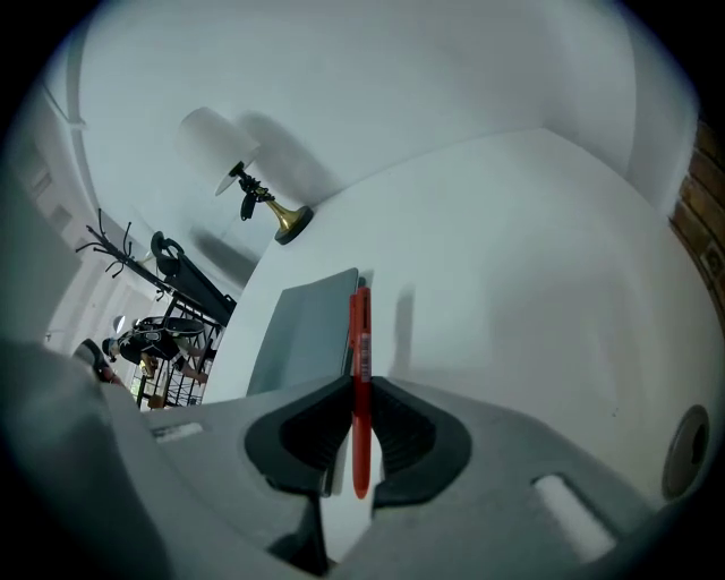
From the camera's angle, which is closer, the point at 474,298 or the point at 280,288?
the point at 474,298

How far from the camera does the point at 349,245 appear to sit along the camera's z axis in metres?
0.270

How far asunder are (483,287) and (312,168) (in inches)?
18.98

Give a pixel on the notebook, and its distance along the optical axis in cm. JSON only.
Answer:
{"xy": [304, 329], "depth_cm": 19.6}

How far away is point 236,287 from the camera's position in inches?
45.57

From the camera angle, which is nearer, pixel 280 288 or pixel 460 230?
pixel 460 230

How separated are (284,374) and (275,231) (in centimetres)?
60.8

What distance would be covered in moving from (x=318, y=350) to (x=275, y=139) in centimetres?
50.8

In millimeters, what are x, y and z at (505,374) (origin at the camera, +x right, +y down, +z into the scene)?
(97, 58, 89)

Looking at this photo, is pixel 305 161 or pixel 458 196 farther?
pixel 305 161

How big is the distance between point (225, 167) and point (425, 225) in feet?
1.322

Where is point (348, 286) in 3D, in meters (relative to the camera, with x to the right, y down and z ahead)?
(-0.016, -0.004, 0.195)

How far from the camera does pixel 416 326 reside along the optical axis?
0.144m

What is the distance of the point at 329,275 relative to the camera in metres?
0.254

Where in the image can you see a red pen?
[359,374]

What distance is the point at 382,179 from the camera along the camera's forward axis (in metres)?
0.348

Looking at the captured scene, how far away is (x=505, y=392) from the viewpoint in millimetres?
83

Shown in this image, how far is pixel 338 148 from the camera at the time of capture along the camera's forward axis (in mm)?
348

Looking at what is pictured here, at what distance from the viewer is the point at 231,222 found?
0.602 meters
